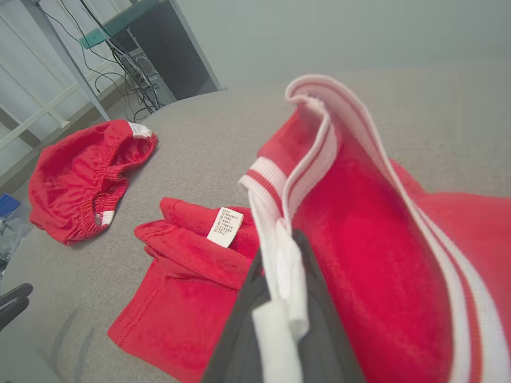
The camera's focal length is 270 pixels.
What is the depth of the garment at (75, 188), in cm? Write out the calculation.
Actual size ≈ 18.9 cm
Opposite edges: (48, 233), (116, 120)
Size in the image = √((116 − 48)² + (233 − 120)²) = 132 px
Distance = focal length × actual size ÷ size in the image = 270 × 18.9 ÷ 132 = 38.7 cm
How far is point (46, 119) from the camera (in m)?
1.587
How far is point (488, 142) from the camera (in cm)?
21.0
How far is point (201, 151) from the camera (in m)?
0.364
